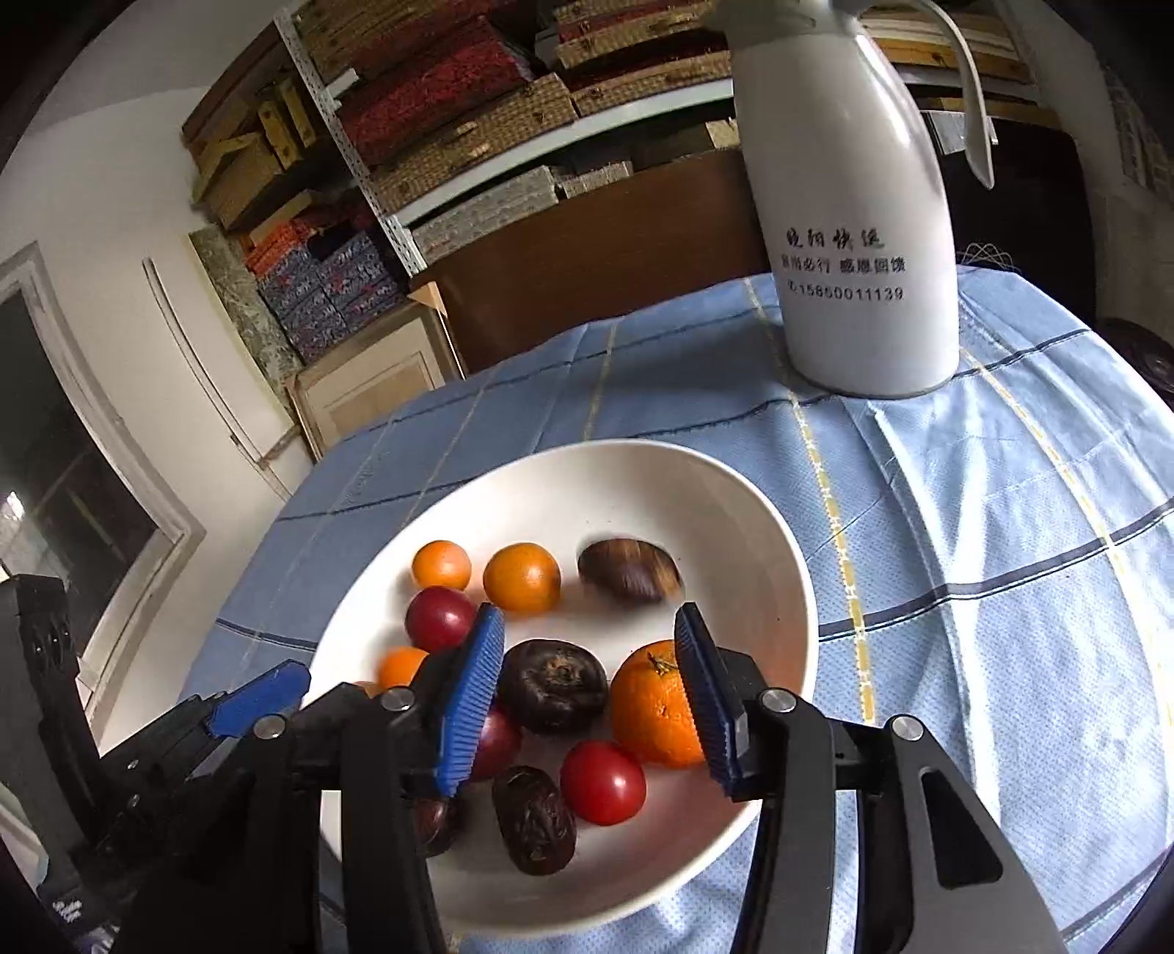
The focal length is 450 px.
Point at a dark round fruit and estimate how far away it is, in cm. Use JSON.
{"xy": [555, 686], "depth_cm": 15.5}
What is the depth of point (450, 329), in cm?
105.5
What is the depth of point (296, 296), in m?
1.146
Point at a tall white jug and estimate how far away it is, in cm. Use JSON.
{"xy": [858, 219], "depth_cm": 18.0}
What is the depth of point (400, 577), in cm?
26.8
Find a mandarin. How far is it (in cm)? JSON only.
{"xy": [652, 712], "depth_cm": 12.8}
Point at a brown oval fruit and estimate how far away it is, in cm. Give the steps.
Pixel: (628, 569)
Endpoints: (579, 572), (679, 572)
Span in the image = 679 − 579 = 100 px
Real span ≈ 4.3 cm
Depth = focal length × real span ÷ span in the image = 450 × 4.3 ÷ 100 = 19.4 cm
